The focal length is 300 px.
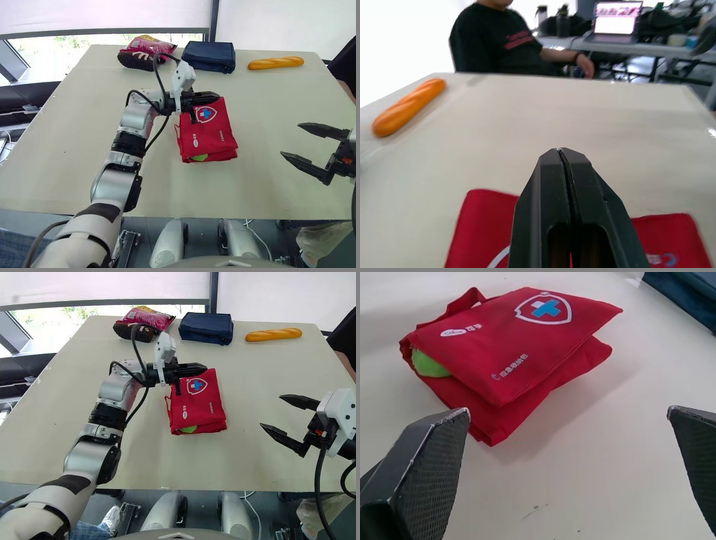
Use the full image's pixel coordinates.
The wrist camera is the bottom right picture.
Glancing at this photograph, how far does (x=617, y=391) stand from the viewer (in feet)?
1.099

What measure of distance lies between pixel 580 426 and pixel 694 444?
0.683 ft

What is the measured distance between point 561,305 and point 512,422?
0.475 feet

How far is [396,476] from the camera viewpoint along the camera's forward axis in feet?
0.198

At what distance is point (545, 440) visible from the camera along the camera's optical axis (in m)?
0.278

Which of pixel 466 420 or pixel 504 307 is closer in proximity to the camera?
pixel 466 420

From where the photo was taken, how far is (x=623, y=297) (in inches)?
19.28

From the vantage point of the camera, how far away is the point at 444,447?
0.081 m

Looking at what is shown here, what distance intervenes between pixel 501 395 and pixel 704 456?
17.4cm

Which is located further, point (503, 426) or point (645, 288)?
point (645, 288)

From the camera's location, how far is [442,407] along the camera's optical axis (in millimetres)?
292

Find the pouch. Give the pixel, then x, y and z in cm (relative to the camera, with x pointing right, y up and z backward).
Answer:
[508, 349], at (-2.8, 5.4, -27.8)

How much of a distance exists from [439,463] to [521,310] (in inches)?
10.53

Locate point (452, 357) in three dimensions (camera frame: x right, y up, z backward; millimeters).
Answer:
(-77, 44, -263)

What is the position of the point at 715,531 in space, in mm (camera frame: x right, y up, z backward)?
(47, -33, -77)

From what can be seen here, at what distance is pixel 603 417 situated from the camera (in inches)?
12.05

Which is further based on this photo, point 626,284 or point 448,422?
point 626,284

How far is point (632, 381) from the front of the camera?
349mm
